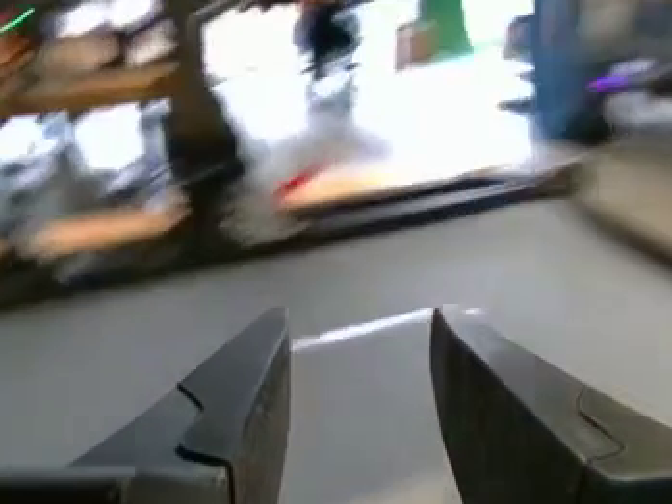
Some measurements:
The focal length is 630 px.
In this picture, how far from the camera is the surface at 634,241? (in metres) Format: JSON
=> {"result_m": 0.654}
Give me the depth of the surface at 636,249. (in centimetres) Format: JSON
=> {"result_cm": 64.0}
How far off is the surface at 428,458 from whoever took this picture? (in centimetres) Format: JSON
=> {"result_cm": 37.2}
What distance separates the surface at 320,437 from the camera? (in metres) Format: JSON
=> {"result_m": 0.356}
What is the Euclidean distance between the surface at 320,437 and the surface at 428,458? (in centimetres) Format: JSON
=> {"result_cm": 6.7}
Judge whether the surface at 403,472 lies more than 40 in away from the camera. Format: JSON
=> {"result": false}
